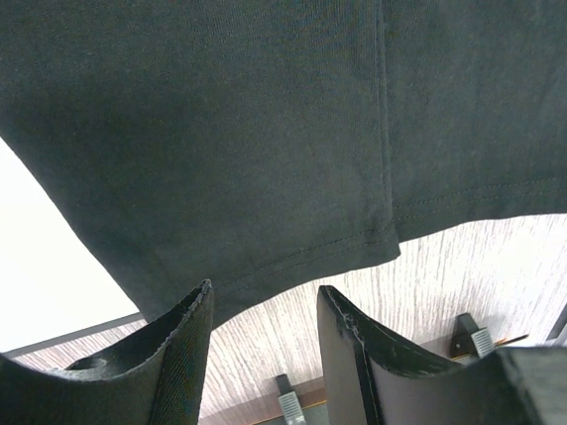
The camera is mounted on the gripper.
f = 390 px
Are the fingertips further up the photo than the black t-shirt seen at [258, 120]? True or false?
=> False
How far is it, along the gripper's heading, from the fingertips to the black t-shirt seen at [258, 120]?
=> Around 49 mm
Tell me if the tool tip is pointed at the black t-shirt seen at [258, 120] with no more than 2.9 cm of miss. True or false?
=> False
